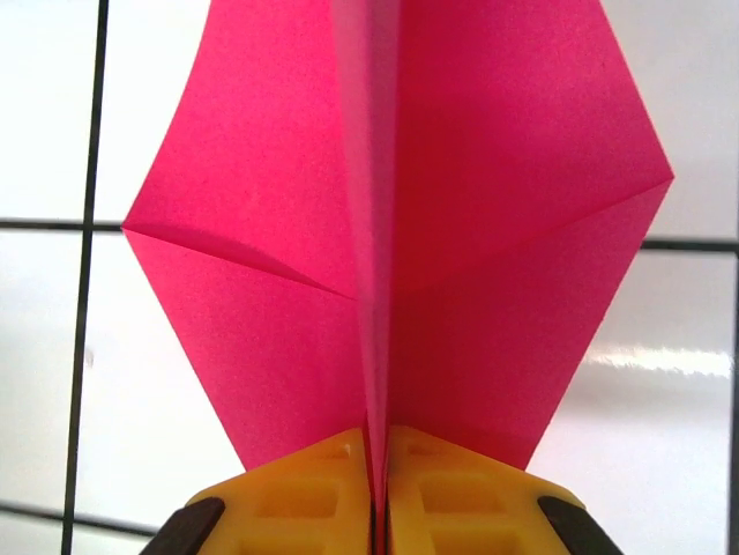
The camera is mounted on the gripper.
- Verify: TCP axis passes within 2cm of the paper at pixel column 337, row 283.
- no
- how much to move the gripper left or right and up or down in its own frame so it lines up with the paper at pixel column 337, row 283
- left: 0.8cm, up: 3.4cm
